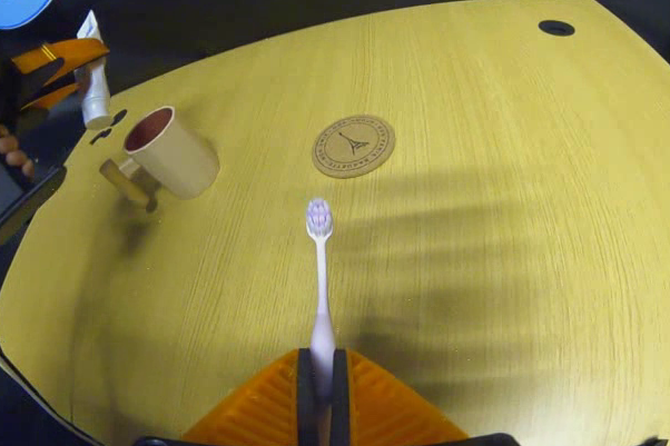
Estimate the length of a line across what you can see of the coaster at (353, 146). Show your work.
Actual size ≈ 9.1 cm
Edges: (312, 160), (393, 133)
Size in the image = √((393 - 312)² + (160 - 133)²) = 85 px
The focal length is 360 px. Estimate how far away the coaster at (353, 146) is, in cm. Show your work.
Distance from the camera = focal length × actual size / size in the image = 360 × 9.1 / 85 = 38.5 cm
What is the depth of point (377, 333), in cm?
24.9
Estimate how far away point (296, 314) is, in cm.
28.4
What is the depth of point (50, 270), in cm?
47.1
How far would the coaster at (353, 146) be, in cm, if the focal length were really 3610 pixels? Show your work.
Distance from the camera = focal length × actual size / size in the image = 3610 × 9.1 / 85 = 386.5 cm
